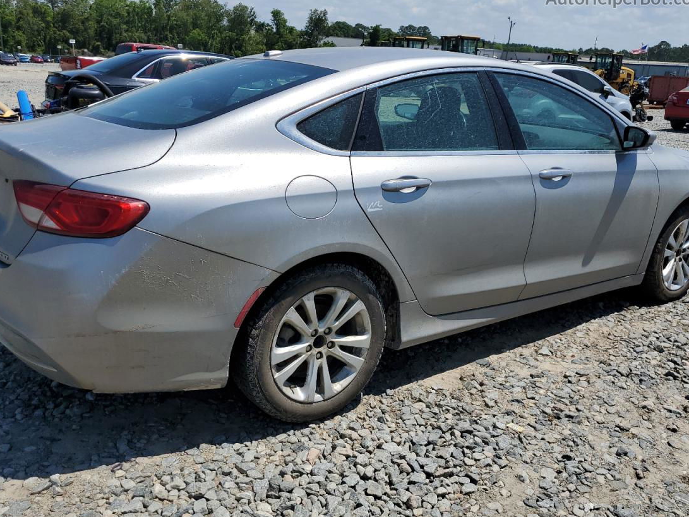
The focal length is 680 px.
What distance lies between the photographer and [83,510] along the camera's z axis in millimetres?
2564

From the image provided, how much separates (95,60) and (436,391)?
790 inches

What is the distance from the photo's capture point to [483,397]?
3.58 meters

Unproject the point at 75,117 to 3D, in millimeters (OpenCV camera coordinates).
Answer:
(-1313, -686, 3310)

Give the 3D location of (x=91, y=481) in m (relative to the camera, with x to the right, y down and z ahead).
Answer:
(-1.01, 0.89, 2.73)

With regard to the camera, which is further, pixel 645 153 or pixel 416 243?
pixel 645 153

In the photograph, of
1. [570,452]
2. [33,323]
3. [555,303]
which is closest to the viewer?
[33,323]

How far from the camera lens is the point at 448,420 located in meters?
3.34

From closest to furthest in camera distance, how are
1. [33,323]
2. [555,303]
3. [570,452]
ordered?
[33,323]
[570,452]
[555,303]

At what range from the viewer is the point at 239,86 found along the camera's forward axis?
10.8 ft

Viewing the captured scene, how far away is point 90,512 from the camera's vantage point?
2.56 m

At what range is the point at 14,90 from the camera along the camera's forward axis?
79.1 ft

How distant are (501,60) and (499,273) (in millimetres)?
1264

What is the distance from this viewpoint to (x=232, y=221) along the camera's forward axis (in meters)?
2.67

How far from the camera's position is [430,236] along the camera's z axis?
328cm

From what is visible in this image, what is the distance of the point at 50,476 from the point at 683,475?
2691mm

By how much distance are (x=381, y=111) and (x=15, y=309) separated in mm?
1816

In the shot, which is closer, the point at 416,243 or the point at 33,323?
the point at 33,323

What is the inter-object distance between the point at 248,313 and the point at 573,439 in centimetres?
167

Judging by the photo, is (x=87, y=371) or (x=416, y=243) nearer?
(x=87, y=371)

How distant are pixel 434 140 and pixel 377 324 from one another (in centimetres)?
97

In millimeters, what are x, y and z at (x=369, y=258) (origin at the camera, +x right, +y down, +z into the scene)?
(116, -2, 3125)

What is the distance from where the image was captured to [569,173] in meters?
3.90
